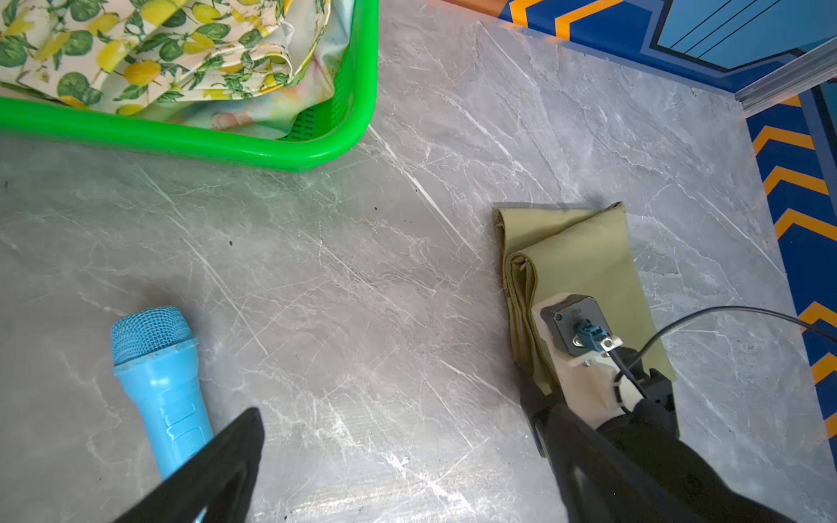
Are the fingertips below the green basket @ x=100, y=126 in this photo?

Yep.

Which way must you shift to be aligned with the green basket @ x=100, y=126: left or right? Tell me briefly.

Left, I think.

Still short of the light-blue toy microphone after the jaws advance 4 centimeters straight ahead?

yep

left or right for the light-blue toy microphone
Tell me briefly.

My answer: left.

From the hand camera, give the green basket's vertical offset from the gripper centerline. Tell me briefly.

Roughly 7.5 centimeters up.

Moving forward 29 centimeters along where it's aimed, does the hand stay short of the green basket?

nope

